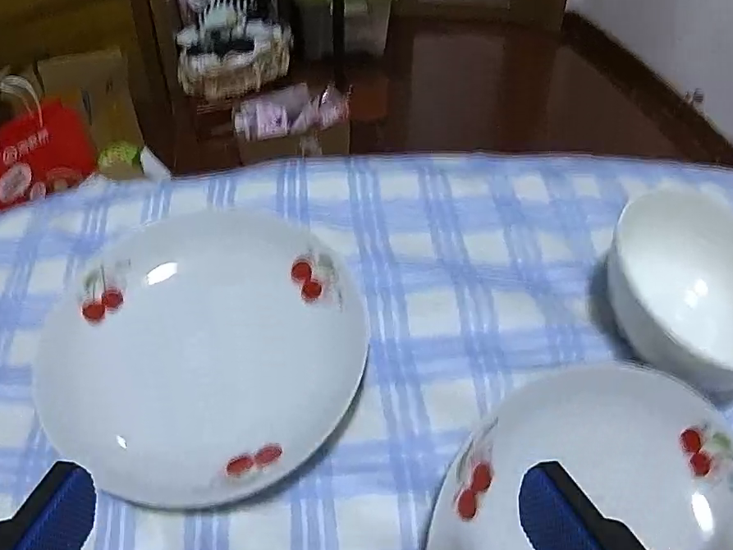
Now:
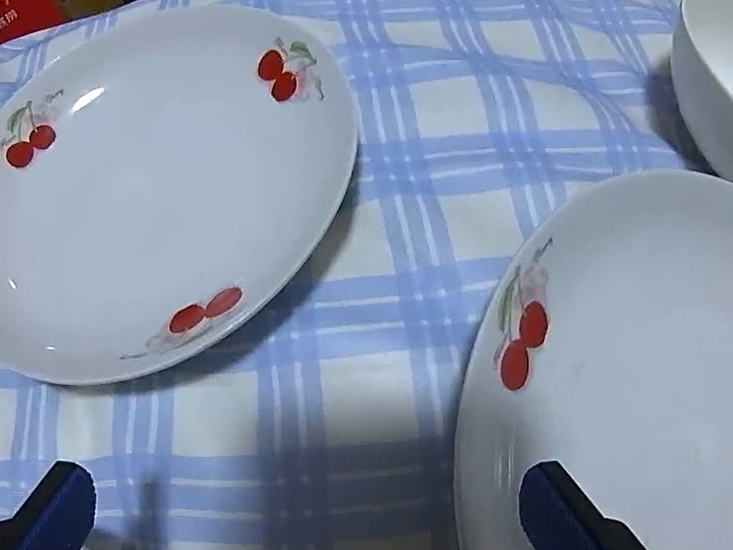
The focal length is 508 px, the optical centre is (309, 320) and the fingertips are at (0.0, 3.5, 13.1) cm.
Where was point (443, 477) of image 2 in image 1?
out of view
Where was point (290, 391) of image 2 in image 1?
[314, 518]
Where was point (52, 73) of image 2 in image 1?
[122, 245]
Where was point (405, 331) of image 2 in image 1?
[393, 480]
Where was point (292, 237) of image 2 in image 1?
[318, 414]
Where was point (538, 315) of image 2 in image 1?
[485, 471]
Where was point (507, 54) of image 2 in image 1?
[481, 263]
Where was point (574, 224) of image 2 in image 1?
[516, 406]
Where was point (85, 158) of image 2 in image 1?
[150, 325]
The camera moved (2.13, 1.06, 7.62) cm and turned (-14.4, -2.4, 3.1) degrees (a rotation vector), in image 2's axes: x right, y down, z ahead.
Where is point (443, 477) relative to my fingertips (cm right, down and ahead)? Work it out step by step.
Same point in image 1: out of view, so can't triangulate
Estimated depth: about 14.3 cm
Right of the camera: about 4.0 cm
Down from the camera: about 4.7 cm
From the fingertips = (right, down, depth) - fingertips = (4.0, 4.7, 14.3) - (0.0, 3.5, 13.1) = (4.0, 1.2, 1.2) cm
Would the fingertips close on that exact spot? maybe
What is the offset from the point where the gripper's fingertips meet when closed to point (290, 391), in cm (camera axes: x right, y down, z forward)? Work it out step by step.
Same point in image 1: (314, 518)
Lens distortion: small
With the camera's turn undone = (314, 518) rotated by (14.4, 2.4, -3.1) degrees = (341, 381)
Parallax in x = 341 - 290 = 51 px
Pixels from centre = 341 - 309 = 32 px
Depth = (focal length * move right - pixels from centre * move ahead) / parallax = (508 * 2.13 - 32 * 7.62) / 51 = (1082.04 - 243.84) / 51 = 838.2 / 51 = 16.4 cm
Right of the camera = (x - centre x) * depth / focal length = (290 - 309) * 16.4 / 508 = -0.6 cm
Down from the camera = (y - centre y) * depth / focal length = (391 - 320) * 16.4 / 508 = 2.3 cm
From the fingertips = (right, down, depth) - fingertips = (-0.6, 2.3, 16.4) - (0.0, 3.5, 13.1) = (-0.6, -1.2, 3.3) cm
Would the fingertips close on that exact spot? no
